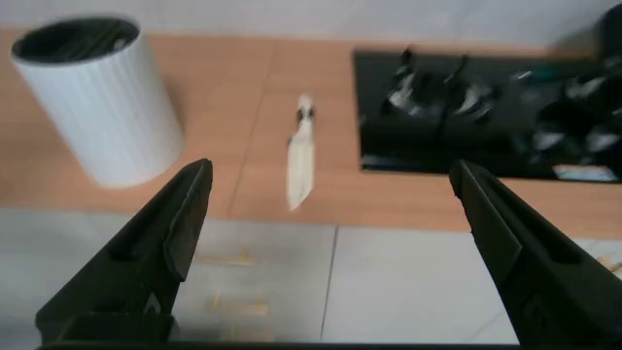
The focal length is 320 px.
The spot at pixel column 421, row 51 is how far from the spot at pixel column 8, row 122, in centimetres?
Straight line: 93.3 cm.

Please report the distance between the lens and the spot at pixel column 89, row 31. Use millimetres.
I'd estimate 421 mm.

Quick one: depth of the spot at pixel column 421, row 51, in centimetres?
It's about 84.2 cm away.

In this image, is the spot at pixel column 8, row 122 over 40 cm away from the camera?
Yep

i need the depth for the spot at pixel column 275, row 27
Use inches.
The camera is 33.7 in from the spot at pixel column 275, row 27.

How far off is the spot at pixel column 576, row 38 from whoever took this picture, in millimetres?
Estimated at 846 mm.

